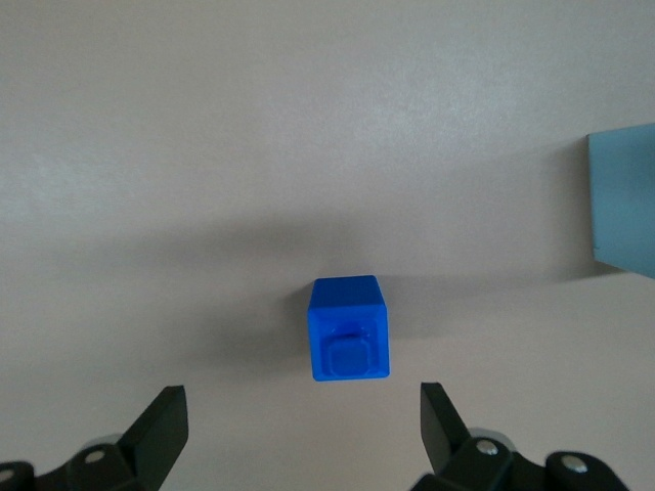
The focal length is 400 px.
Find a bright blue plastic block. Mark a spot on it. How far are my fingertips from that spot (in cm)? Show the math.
Where the fingertips would meet: pixel (307, 381), depth ~ 15.5 cm
Bright blue plastic block: pixel (346, 314), depth ~ 22.3 cm
Ahead = object depth - fingertip depth = 22.3 - 15.5 = 6.8 cm
Right of the fingertips ~ 1.8 cm
Down from the fingertips ~ -1.5 cm
Total distance = sqrt(ahead**2 + right**2 + down**2) = sqrt(6.8**2 + 1.8**2 + (-1.5)**2) = 7.2 cm
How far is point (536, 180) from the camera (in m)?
0.275
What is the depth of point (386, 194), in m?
0.279
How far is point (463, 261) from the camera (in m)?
0.286
